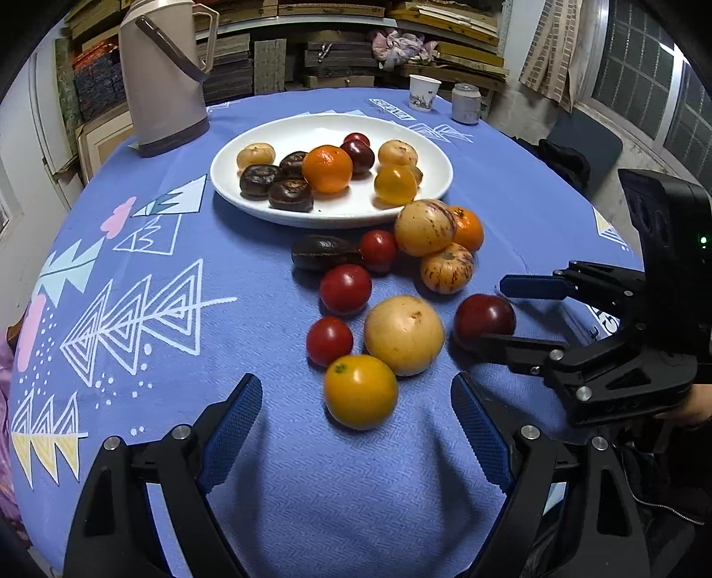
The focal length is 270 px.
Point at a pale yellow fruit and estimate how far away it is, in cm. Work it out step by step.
Position in the image: (403, 334)
Edges: (372, 307), (435, 358)
Span in the image = √((435 − 372)² + (358 − 307)²) = 81 px
True span ≈ 4.5 cm
Depth = focal length × true span / span in the image = 270 × 4.5 / 81 = 15.0 cm
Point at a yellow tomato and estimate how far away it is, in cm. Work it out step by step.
Position in the image: (361, 392)
Edges: (323, 392), (398, 392)
Span in the image = 398 − 323 = 75 px
True span ≈ 3.5 cm
Depth = focal length × true span / span in the image = 270 × 3.5 / 75 = 12.6 cm
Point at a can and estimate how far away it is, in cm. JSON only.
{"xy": [466, 103], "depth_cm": 43.5}
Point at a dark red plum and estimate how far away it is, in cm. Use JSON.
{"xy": [483, 316], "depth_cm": 14.6}
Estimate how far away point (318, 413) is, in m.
0.14
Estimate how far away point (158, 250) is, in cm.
20.5
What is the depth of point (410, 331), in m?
0.14
